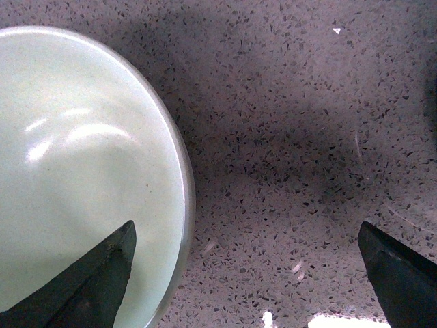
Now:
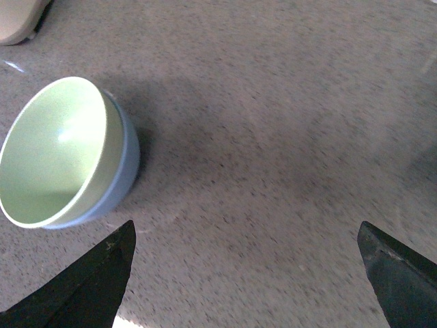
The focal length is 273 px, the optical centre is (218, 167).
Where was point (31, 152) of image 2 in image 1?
out of view
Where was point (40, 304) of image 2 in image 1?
on the gripper
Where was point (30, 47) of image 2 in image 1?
out of view
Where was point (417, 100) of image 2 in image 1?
out of view
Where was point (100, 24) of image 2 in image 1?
out of view
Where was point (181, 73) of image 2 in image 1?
out of view
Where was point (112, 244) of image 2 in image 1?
on the gripper
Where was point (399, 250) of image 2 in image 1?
on the gripper
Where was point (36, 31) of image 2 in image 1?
out of view
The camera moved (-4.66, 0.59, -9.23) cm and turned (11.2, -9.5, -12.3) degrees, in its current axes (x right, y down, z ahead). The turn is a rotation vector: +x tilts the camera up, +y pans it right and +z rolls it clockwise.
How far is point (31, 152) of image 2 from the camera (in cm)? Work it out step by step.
Match in image 1: out of view, so can't triangulate
Depth by eye: about 27.0 cm
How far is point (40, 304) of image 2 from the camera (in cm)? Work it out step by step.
Match in image 1: it moves with the camera, so can't triangulate
Depth by eye: about 6.0 cm
